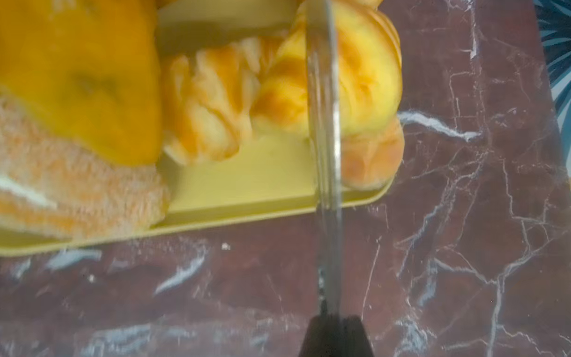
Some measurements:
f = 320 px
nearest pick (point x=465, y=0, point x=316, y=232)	point x=316, y=232
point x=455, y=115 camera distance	284 mm
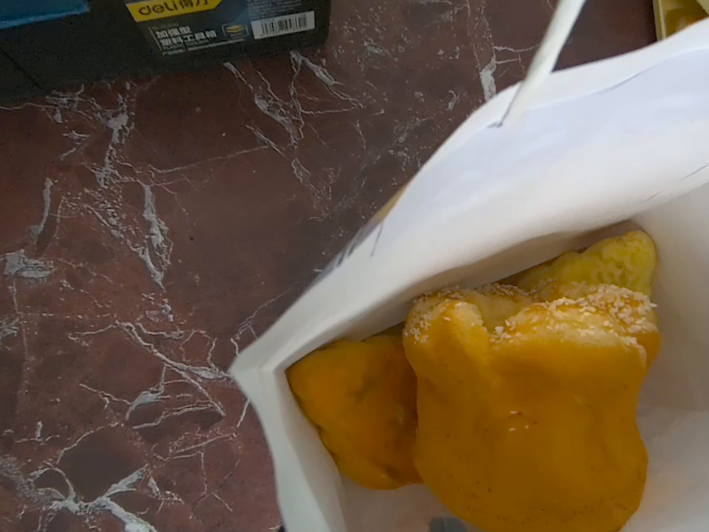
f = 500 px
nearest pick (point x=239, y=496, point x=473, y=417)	point x=473, y=417
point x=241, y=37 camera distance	338 mm
